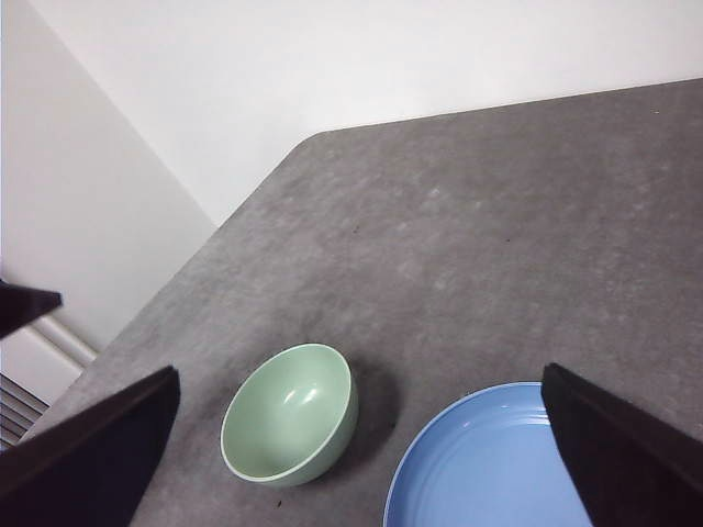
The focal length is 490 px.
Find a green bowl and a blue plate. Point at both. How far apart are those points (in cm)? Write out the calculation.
Green bowl: at (289, 423), depth ≈ 50.9 cm
Blue plate: at (484, 466), depth ≈ 38.5 cm
Difference across the image ≈ 16.9 cm
Depth difference = 50.9 − 38.5 = 12.4 cm
Total distance = √(difference across the image² + depth difference²) = √(16.9² + 12.4²) = 21.0 cm
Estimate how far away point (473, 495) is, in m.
0.372
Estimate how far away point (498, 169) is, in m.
0.664
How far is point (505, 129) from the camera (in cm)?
72.7
